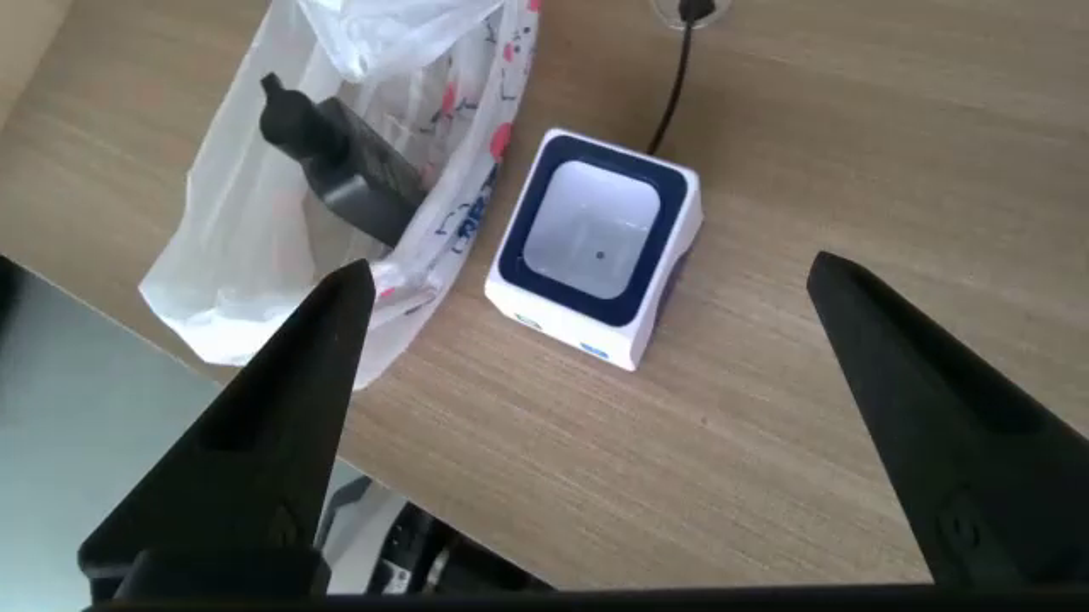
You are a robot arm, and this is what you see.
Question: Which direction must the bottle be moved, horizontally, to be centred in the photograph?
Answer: right

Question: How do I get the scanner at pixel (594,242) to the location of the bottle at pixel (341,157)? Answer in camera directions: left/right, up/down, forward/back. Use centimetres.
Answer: left 14.2, then up 4.7, then back 0.3

